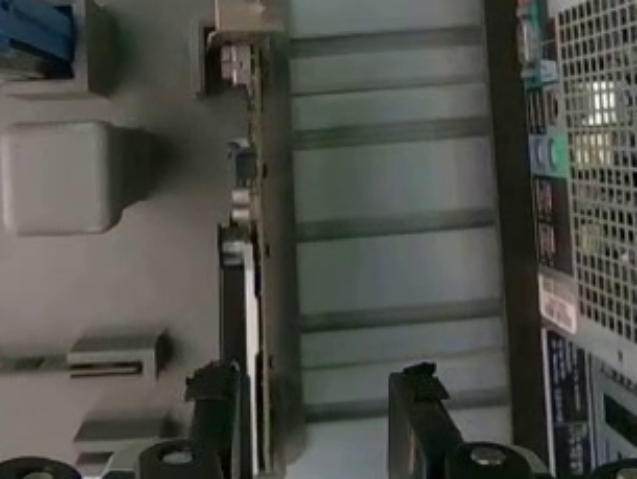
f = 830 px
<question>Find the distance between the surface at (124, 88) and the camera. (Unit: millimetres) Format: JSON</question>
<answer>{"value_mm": 341}</answer>
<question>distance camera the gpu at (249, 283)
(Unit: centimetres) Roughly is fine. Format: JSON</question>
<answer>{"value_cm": 28}</answer>
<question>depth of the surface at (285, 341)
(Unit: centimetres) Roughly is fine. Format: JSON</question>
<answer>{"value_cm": 36}</answer>
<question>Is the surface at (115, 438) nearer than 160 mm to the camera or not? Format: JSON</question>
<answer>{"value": false}</answer>
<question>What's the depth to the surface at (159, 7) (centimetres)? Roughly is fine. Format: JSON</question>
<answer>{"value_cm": 34}</answer>
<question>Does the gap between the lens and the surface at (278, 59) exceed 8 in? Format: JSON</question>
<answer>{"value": true}</answer>
